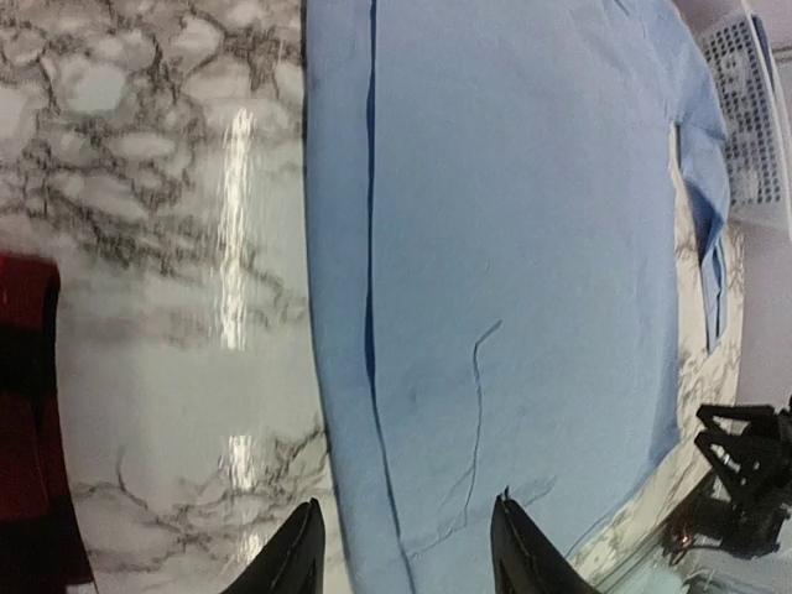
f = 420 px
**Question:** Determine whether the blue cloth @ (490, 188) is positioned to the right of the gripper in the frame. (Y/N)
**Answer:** Y.

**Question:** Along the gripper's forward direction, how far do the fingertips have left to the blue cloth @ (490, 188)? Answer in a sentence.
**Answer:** The approach-axis offset between the TCP and the blue cloth @ (490, 188) is 15.3 cm.

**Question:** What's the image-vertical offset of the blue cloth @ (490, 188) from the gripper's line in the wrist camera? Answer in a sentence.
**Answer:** To line the gripper up with the blue cloth @ (490, 188) in its own frame, it must move 5.5 cm up.

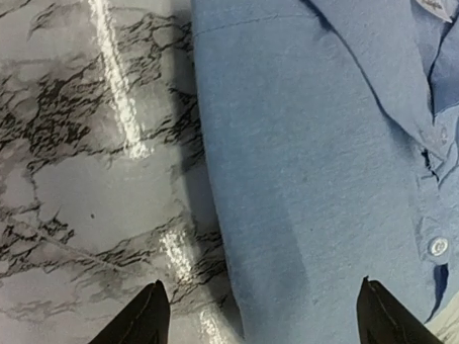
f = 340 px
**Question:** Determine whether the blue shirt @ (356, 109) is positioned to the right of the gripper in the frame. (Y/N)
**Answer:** Y.

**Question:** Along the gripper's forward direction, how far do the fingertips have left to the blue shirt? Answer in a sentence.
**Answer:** The approach-axis offset between the TCP and the blue shirt is 6.4 cm.

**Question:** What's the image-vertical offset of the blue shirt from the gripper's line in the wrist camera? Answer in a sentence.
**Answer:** To line the gripper up with the blue shirt in its own frame, it must move 3.6 cm up.

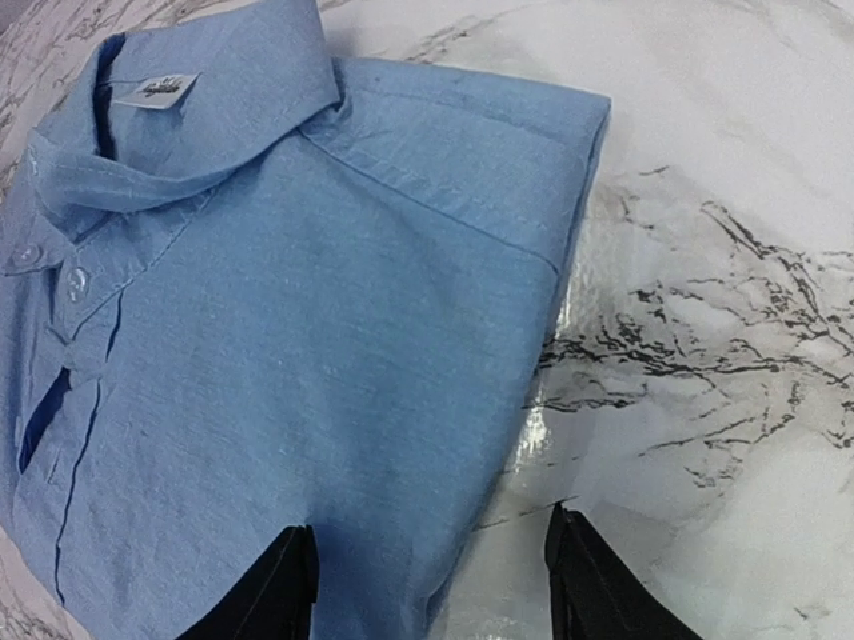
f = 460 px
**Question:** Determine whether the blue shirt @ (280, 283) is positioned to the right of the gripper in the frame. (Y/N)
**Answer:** N.

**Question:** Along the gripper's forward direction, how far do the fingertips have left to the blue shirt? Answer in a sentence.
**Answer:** The approach-axis offset between the TCP and the blue shirt is 4.2 cm.

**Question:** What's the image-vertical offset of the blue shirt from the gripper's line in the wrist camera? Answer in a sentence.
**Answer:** To line the gripper up with the blue shirt in its own frame, it must move 4.6 cm up.

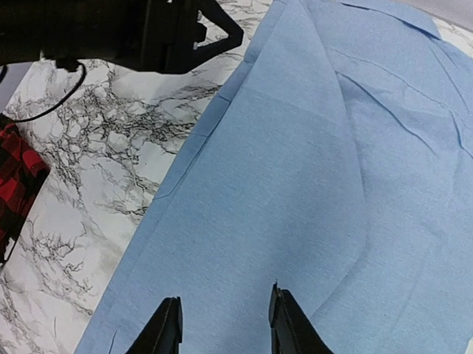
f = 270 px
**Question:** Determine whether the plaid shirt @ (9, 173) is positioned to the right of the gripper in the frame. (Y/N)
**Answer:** N.

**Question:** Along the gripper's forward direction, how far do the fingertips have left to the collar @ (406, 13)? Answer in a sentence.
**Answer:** The approach-axis offset between the TCP and the collar @ (406, 13) is 24.7 cm.

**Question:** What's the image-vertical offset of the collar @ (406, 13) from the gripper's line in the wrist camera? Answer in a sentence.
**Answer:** To line the gripper up with the collar @ (406, 13) in its own frame, it must move 16.0 cm up.

